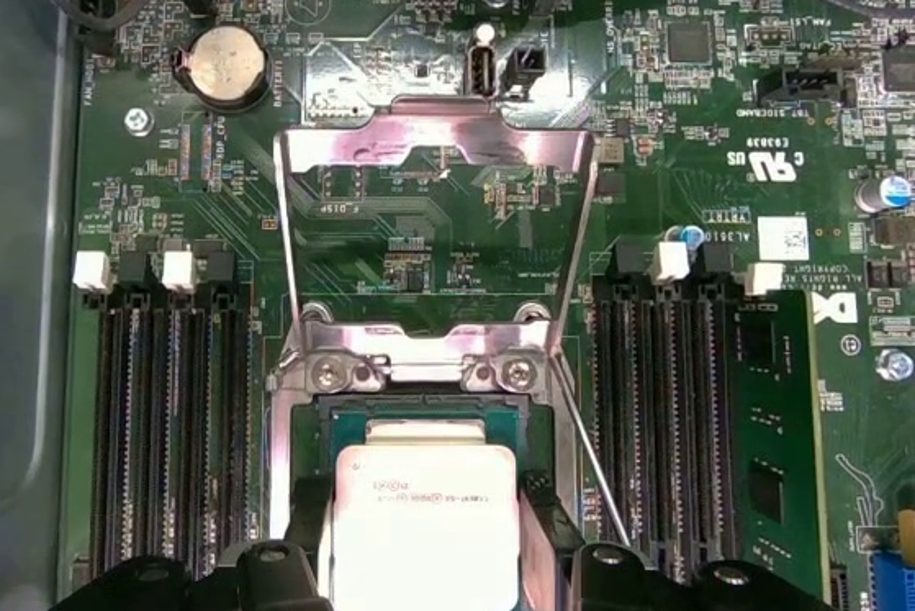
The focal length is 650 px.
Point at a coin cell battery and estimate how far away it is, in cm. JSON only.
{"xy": [225, 61], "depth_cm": 16.7}
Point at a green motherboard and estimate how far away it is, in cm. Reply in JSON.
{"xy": [408, 53], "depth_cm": 17.3}
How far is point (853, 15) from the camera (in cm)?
17.5
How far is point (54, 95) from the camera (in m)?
0.16
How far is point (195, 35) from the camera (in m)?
0.17
